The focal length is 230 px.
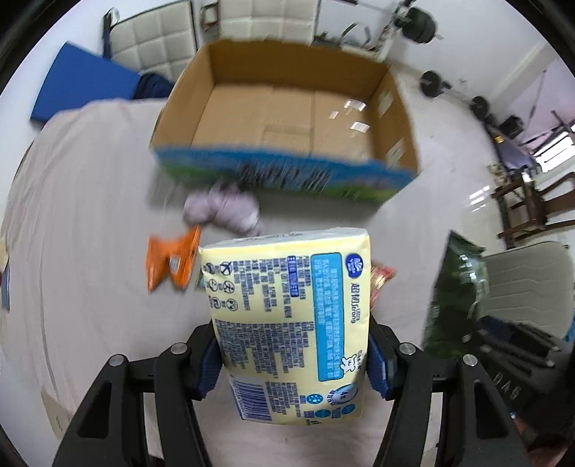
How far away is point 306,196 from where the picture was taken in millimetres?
356

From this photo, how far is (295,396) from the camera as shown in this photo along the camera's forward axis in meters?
0.080

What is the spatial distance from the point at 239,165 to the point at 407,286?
0.321 m

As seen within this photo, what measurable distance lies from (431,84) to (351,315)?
229.9 centimetres

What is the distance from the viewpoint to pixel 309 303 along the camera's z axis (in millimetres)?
77

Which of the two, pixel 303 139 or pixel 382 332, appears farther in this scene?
pixel 303 139

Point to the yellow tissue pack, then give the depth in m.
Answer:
(290, 325), 0.078 m

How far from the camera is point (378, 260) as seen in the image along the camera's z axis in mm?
339

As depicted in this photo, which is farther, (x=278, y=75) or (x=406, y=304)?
(x=278, y=75)

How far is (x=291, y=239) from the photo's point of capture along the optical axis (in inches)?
3.24

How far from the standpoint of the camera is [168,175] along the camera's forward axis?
0.342 metres

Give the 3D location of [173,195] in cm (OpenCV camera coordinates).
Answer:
(-18.4, -6.3, 33.3)

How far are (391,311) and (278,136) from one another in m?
0.348

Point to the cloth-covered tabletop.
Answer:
(86, 233)

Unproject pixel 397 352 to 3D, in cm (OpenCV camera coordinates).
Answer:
(4.3, 4.6, 7.2)

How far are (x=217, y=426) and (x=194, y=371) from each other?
30.7cm

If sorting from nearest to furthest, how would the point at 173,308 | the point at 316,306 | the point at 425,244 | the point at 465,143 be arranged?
the point at 316,306 < the point at 173,308 < the point at 425,244 < the point at 465,143

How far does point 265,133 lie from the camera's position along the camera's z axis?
0.373 m

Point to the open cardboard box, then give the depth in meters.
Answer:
[290,114], 0.389 meters

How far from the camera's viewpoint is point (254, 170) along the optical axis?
11.91 inches
